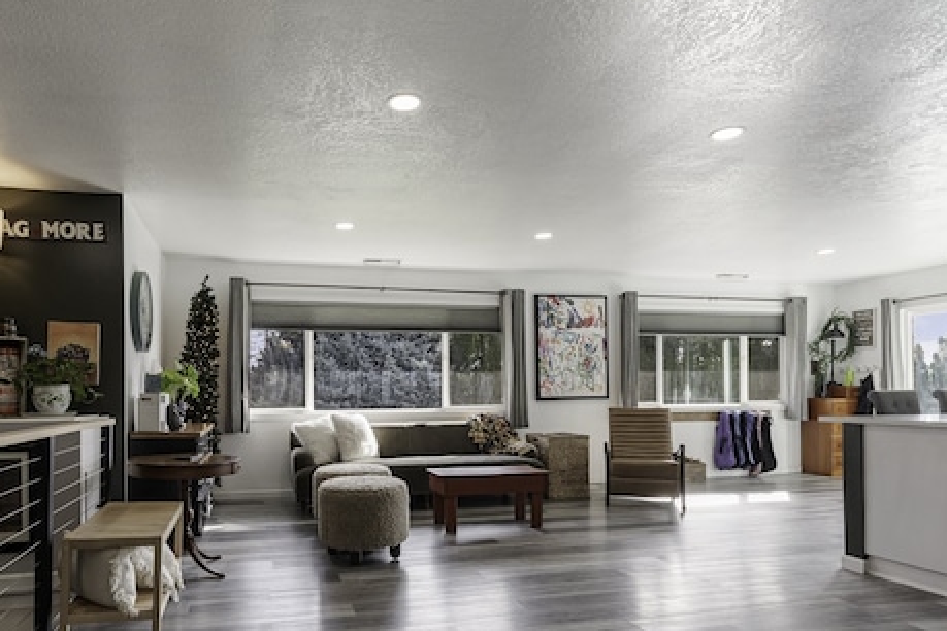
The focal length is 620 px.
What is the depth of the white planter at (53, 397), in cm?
368.2
